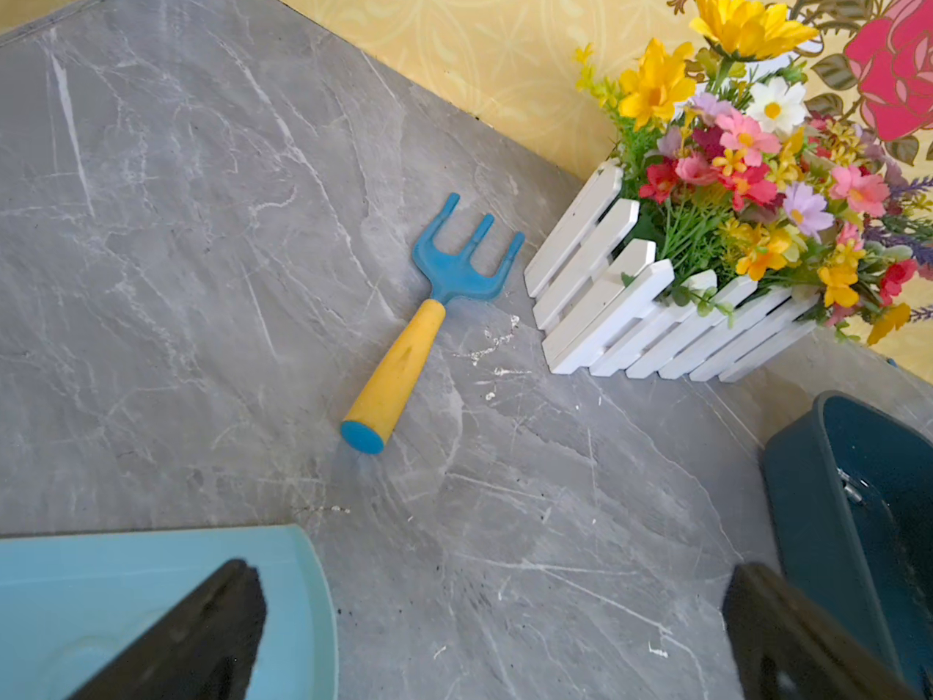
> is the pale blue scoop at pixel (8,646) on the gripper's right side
No.
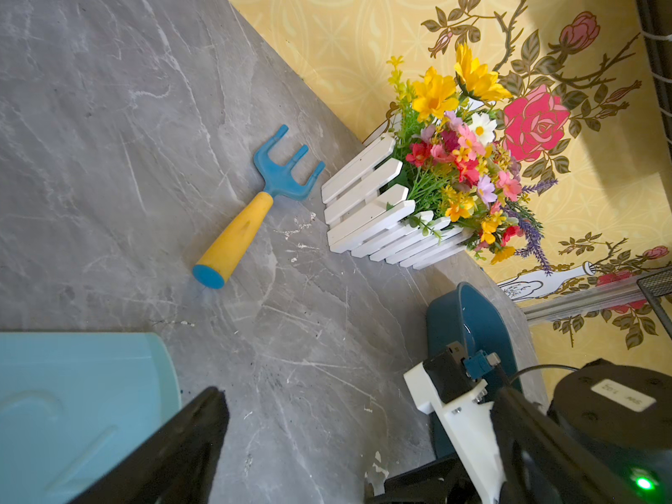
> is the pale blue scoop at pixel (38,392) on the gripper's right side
No.
